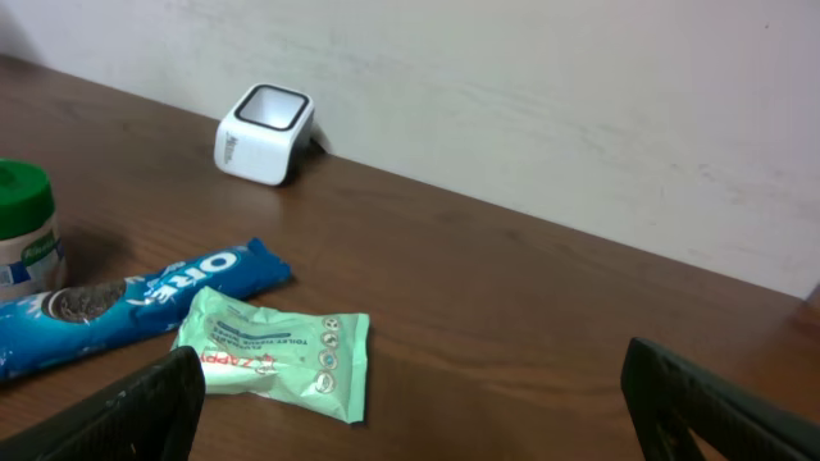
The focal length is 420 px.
Looking through the wrist camera, on which side of the gripper would you not find the green cap near (27, 200): left or right? Return JSON.
Answer: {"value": "right"}
Does the green cap near (27, 200) sit sideways between the packet near (286, 356) and the image's right edge? Return JSON.
Answer: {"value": "no"}
Measuring sideways from the packet near (286, 356), which edge of the frame, right or left, could a ruler reach in the shortest distance? Return JSON.
Answer: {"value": "left"}
